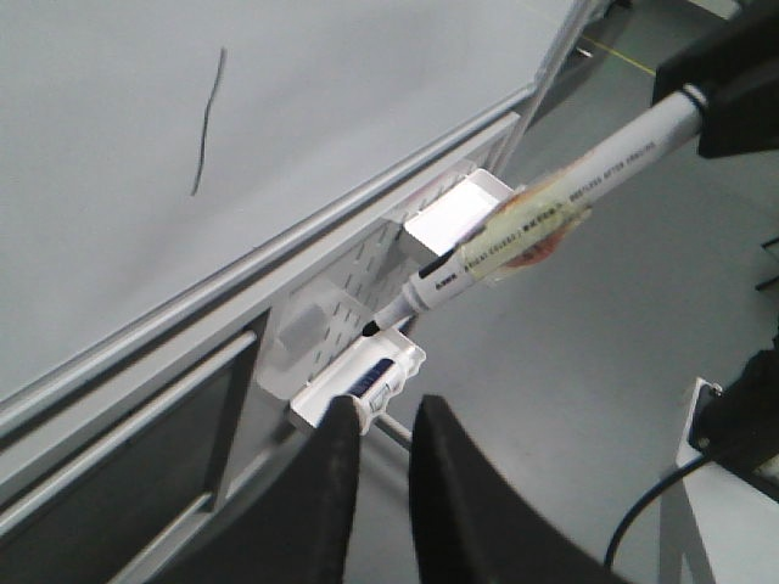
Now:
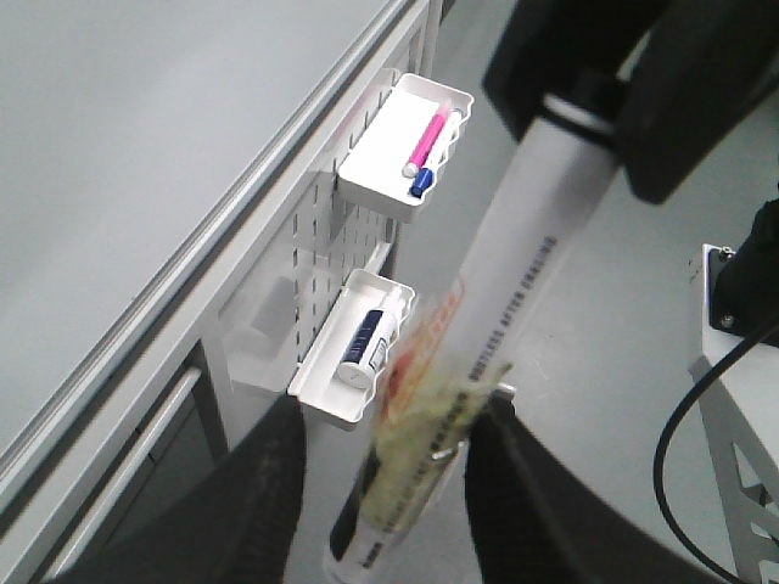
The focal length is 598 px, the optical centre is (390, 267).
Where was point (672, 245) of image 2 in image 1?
[662, 407]
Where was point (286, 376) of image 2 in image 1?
[294, 389]
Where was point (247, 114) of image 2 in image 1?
[373, 147]
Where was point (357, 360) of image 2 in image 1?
[360, 395]
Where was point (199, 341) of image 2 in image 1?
[268, 309]
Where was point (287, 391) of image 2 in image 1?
[290, 403]
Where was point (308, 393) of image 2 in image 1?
[307, 412]
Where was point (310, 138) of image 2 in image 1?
[398, 187]
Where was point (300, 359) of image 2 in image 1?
[310, 378]
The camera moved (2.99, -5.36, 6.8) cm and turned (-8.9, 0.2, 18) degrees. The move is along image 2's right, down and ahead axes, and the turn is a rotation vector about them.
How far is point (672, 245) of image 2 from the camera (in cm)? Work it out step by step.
Match in image 1: (662, 407)
Lens distortion: small
With the camera's turn undone = (662, 407) rotated by (8.9, -0.2, -18) degrees = (671, 225)
Disparity in y = 225 - 245 = -20 px
Pixels from centre = 225 - 267 = -42 px
Depth = (focal length × move down - pixels from centre × move ahead) / disparity = (598 × (-5.36) - (-42) × 6.8) / (-20) = (-3205.28 - (-285.6)) / (-20) = -2919.68 / (-20) = 146.0 cm
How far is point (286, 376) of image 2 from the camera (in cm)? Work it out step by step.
Match in image 1: (294, 389)
Lens distortion: small
With the camera's turn undone = (294, 389) rotated by (8.9, -0.2, -18) degrees = (321, 319)
Disparity in y = 319 - 376 = -57 px
Pixels from centre = 319 - 267 = 52 px
Depth = (focal length × move down - pixels from centre × move ahead) / disparity = (598 × (-5.36) - 52 × 6.8) / (-57) = (-3205.28 - 353.6) / (-57) = -3558.88 / (-57) = 62.4 cm
